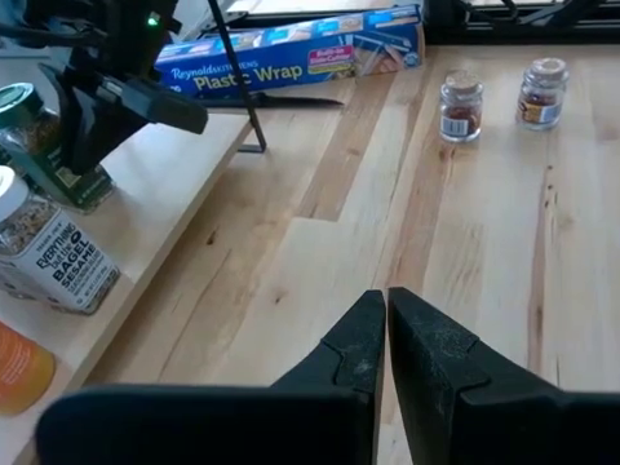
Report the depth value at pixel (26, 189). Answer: Roughly 265 mm from the viewpoint.
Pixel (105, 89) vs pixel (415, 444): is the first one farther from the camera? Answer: yes
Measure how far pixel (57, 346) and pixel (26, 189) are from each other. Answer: The distance is about 113 mm.
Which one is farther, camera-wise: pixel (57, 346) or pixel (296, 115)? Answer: Pixel (296, 115) is more distant.
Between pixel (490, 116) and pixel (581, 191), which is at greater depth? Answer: I think pixel (490, 116).
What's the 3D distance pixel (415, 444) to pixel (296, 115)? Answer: Approximately 468 mm.
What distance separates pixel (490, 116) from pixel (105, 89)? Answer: I get 360 mm.
